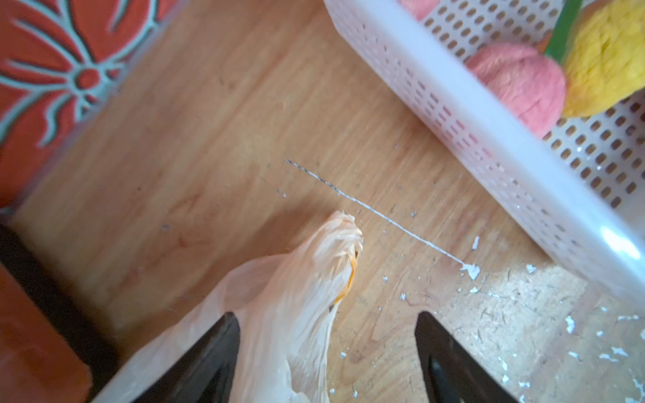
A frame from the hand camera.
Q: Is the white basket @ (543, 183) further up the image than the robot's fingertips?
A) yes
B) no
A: A
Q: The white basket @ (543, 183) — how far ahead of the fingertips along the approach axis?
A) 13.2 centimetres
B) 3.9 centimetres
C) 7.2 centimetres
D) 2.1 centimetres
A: D
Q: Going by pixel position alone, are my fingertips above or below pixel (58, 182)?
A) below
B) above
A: A
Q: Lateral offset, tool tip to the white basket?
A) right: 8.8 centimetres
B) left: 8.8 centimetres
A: A
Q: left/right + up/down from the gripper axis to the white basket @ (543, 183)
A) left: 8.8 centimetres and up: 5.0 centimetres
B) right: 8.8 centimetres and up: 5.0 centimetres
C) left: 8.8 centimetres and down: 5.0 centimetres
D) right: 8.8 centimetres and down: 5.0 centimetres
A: B
